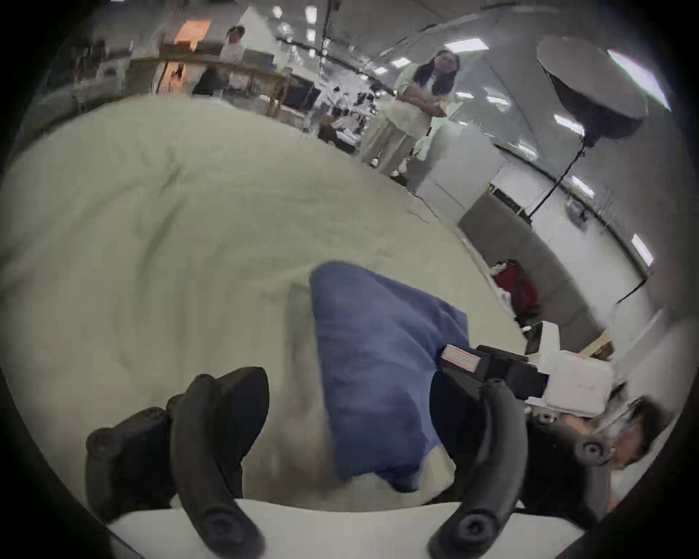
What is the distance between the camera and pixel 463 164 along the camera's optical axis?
103.75 inches

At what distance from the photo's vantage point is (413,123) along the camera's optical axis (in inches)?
44.73

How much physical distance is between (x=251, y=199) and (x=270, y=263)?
119 millimetres

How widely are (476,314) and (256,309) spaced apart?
46.5 cm

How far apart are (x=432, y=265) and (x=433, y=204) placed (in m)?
3.229

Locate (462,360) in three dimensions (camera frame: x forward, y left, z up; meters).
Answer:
(0.183, -0.116, -0.083)

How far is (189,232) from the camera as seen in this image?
158 millimetres

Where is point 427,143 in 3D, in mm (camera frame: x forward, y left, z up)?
(2967, -1350, 2389)

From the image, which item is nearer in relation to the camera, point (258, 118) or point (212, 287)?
point (212, 287)

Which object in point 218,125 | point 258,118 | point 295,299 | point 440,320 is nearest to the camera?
point 295,299

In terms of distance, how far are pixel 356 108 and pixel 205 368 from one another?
392.7 cm

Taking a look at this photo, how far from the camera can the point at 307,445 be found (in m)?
0.107

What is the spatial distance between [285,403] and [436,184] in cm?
353.6

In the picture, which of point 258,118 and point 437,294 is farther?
point 258,118

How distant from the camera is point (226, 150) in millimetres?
308

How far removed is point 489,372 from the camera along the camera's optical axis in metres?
0.158

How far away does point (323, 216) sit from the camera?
0.318m

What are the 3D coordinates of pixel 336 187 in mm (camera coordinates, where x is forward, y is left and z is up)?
(449, 32, 214)

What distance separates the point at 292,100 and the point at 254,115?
688.0 centimetres

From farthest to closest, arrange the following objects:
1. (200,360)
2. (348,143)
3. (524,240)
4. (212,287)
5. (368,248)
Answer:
(348,143), (524,240), (368,248), (212,287), (200,360)

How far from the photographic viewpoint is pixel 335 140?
2989 millimetres

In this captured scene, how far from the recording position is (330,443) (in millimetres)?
115

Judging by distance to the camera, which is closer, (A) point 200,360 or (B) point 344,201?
(A) point 200,360
